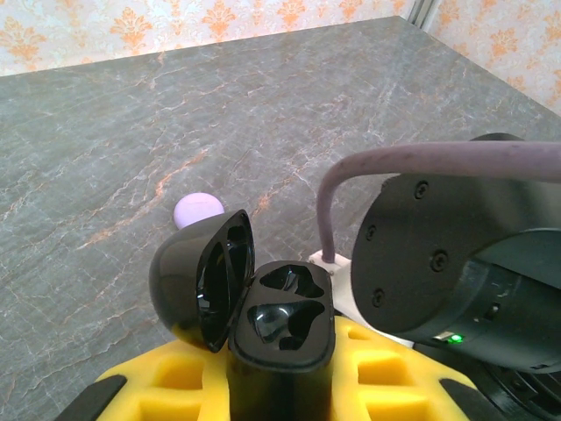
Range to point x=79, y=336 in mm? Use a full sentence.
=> The camera is separated from point x=79, y=336 by 271 mm.
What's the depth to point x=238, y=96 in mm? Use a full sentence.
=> The camera is separated from point x=238, y=96 by 499 mm.
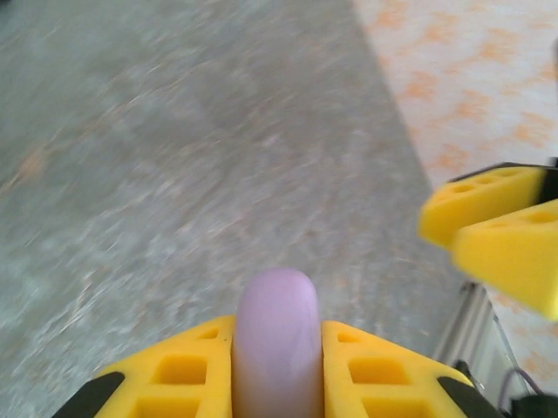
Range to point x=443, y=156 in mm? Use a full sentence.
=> The camera is separated from point x=443, y=156 by 629 mm.
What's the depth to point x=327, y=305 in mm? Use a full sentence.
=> The camera is separated from point x=327, y=305 by 336 mm.
